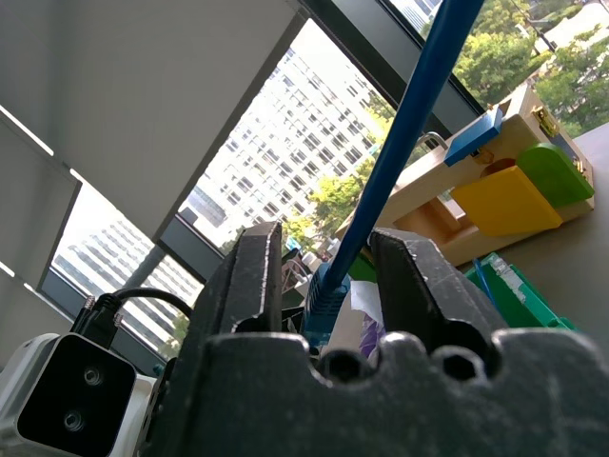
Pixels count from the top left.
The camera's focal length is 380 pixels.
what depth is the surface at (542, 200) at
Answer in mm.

372 millimeters

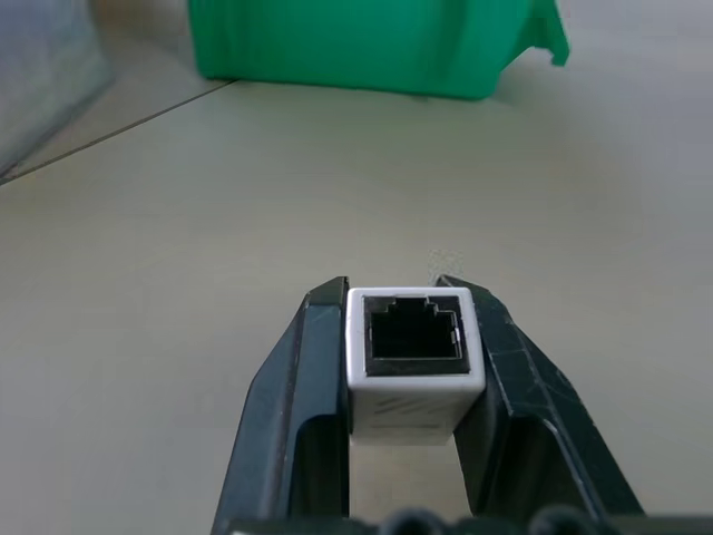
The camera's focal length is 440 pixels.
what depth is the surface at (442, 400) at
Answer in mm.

67 millimeters

